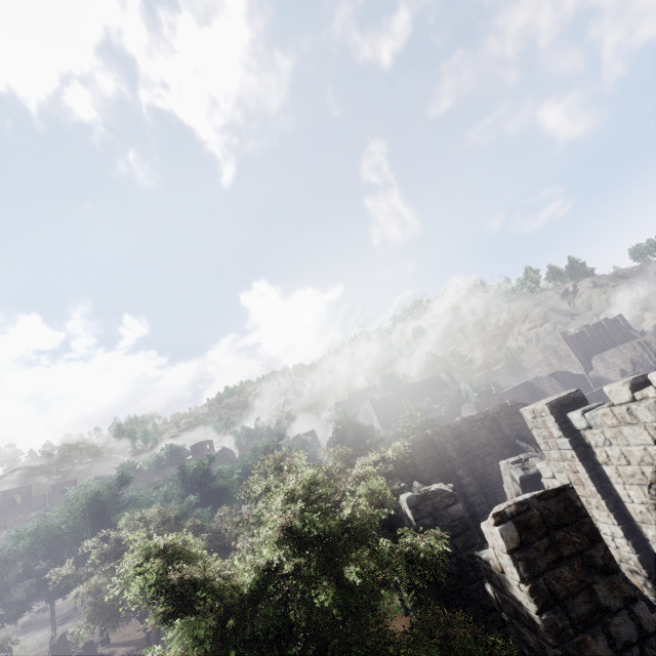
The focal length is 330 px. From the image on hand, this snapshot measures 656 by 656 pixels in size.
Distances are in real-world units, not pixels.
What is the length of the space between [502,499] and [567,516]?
16593 millimetres

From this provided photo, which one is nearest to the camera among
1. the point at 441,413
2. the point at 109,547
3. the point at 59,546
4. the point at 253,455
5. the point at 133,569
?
the point at 133,569

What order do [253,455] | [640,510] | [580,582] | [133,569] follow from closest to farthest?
[580,582], [133,569], [640,510], [253,455]

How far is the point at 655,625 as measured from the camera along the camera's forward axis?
3.95 meters

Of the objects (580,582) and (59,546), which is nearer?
(580,582)

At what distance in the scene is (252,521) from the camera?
11.3 meters

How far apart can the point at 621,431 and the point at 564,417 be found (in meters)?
1.56

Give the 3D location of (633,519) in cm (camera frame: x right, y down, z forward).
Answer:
(786, 491, 842)

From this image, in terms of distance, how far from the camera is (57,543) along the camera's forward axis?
2892cm

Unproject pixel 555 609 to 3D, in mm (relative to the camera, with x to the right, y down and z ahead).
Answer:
(2758, 3418, 3984)

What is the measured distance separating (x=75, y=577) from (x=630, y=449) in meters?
28.7

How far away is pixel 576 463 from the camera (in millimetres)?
9219

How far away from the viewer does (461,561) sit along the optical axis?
8078 mm

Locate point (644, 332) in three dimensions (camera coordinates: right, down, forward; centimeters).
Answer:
(5293, 77, 5491)

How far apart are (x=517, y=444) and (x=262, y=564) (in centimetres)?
1798

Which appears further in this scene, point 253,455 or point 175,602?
point 253,455

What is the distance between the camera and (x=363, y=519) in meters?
6.63

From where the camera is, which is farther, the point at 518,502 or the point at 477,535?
the point at 477,535

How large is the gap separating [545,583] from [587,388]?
58503mm

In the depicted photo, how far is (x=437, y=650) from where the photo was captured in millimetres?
4848

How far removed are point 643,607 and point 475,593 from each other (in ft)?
15.9

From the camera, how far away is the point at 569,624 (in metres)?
3.93

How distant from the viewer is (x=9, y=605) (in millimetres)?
27219
